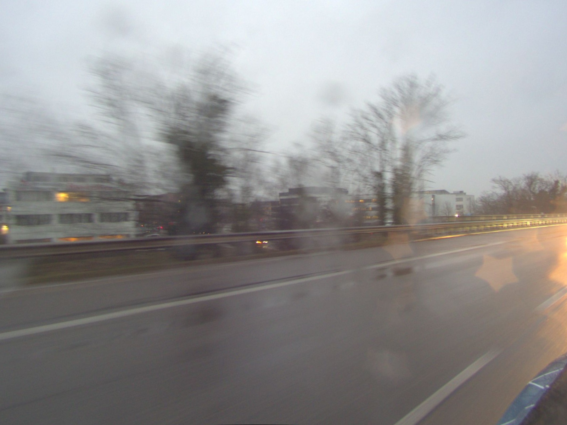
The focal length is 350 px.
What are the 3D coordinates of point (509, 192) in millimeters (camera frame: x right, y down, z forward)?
(33911, -2950, 55608)

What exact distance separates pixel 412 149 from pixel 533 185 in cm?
4125

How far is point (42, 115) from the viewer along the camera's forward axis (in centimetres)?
1023

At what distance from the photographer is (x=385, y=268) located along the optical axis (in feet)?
30.3

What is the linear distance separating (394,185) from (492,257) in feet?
49.7

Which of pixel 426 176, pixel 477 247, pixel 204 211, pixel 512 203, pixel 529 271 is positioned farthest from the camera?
pixel 512 203

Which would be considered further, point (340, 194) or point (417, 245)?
point (340, 194)

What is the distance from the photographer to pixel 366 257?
37.1 ft

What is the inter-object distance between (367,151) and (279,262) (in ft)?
53.7

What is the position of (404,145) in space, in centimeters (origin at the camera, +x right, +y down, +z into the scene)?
(833, -447, 2495)

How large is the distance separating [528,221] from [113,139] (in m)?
35.3

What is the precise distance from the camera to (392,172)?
25840 mm

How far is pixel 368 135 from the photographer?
23.0 metres

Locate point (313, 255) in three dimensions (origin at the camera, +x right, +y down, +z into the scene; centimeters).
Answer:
(97, 138, 1177)

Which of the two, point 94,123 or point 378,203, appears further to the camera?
point 378,203

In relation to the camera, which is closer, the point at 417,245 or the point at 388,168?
the point at 417,245

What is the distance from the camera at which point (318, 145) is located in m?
25.3

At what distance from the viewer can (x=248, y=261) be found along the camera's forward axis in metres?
10.2

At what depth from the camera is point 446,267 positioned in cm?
940

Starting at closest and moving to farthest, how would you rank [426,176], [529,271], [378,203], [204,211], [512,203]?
1. [529,271]
2. [204,211]
3. [378,203]
4. [426,176]
5. [512,203]

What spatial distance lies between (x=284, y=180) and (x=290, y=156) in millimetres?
7317

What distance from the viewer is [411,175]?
25628 mm

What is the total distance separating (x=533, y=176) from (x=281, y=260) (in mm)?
55044
